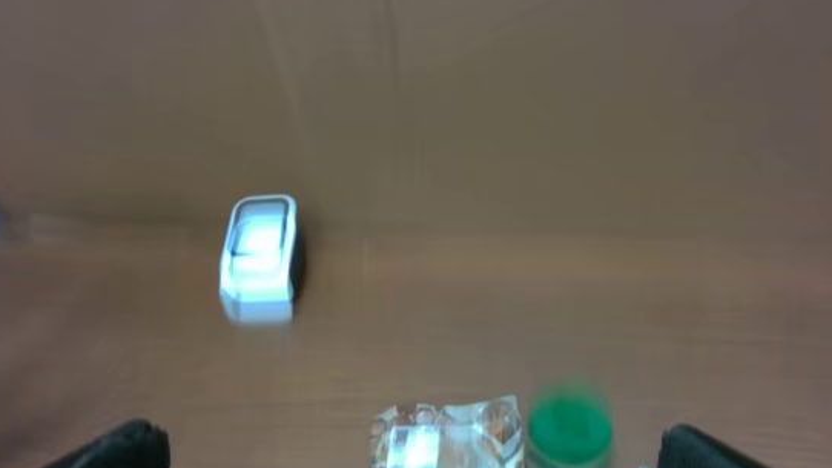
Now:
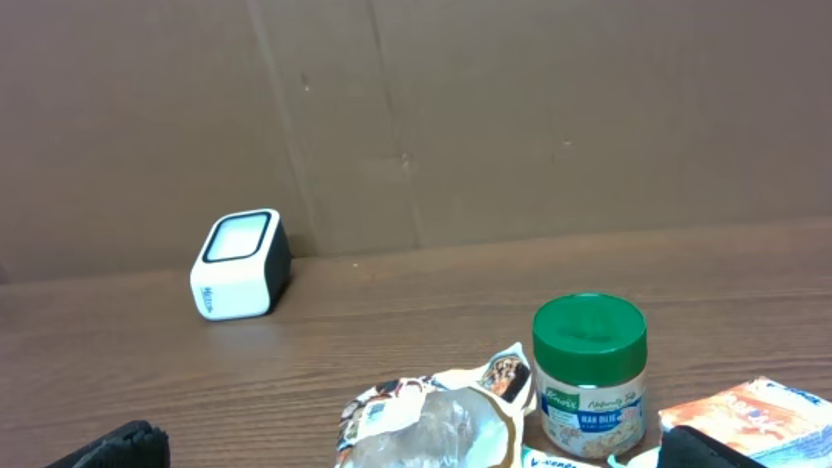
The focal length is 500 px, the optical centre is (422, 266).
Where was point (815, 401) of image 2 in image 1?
out of view
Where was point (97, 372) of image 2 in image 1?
[152, 371]
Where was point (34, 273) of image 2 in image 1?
[45, 233]
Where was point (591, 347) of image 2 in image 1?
[567, 440]
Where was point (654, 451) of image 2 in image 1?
out of view
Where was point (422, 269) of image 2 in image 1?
[425, 268]
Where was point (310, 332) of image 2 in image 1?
[333, 340]
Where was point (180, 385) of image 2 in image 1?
[231, 394]
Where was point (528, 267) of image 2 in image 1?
[518, 277]
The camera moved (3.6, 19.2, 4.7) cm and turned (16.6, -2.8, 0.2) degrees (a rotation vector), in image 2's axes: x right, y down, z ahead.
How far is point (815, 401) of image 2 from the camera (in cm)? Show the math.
In image 1: out of view, so can't triangulate
Depth: about 25.6 cm
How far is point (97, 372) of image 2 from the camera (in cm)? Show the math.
In image 1: (152, 371)
Lens distortion: small
With the camera's turn undone = (152, 371) rotated by (-16.6, 2.8, -0.2) degrees = (156, 533)
Parallax in y = 533 - 372 = 161 px
Pixels from centre = 533 - 266 = 267 px
Depth = (focal length * move down - pixels from centre * move ahead) / parallax = (500 * 19.2 - 267 * 4.7) / 161 = (9600 - 1254.9) / 161 = 8345.1 / 161 = 51.8 cm
